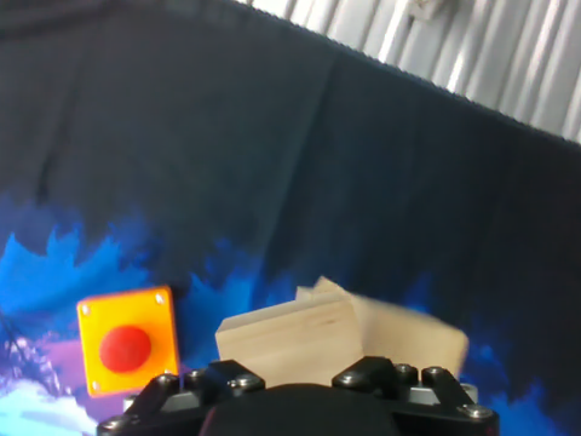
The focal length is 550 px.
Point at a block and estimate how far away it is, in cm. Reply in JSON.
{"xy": [126, 319], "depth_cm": 45.1}
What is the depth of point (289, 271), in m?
0.539
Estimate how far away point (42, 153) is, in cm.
50.0
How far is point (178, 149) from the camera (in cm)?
52.1
